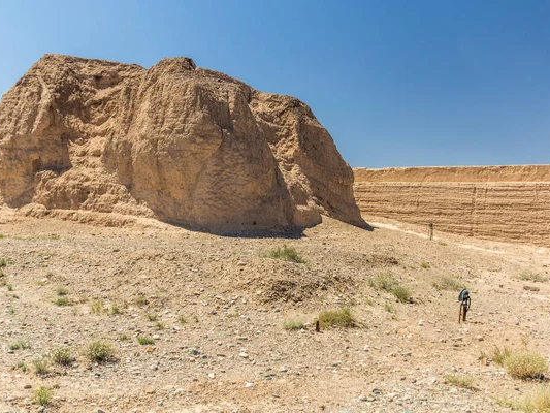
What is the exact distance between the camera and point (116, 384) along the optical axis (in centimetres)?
473

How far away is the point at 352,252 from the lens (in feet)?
38.9

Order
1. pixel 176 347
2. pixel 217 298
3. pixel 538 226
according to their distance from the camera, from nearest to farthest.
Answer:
pixel 176 347, pixel 217 298, pixel 538 226

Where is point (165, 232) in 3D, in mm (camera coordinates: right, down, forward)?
(-3253, 784, 13215)

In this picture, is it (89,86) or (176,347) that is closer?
(176,347)

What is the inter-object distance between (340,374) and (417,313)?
135 inches

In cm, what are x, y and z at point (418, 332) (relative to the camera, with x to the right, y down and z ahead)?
(233, 206, 717)

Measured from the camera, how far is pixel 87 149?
51.5 ft

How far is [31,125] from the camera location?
1565 cm

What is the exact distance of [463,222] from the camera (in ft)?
84.6

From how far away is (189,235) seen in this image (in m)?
13.0

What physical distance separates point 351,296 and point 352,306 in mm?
524

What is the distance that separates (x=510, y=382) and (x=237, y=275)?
485 cm

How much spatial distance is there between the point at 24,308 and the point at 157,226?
6.52m

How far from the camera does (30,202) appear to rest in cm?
1526

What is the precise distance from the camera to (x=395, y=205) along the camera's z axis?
93.3 feet

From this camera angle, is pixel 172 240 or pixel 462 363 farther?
pixel 172 240

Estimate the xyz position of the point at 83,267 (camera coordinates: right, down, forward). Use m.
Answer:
(-3.94, 1.26, 9.13)

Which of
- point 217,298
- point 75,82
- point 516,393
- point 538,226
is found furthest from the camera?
point 538,226

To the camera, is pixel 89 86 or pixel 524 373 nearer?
pixel 524 373

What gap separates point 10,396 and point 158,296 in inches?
141

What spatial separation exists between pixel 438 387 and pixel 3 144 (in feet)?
53.4

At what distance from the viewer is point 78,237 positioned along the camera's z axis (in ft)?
41.3
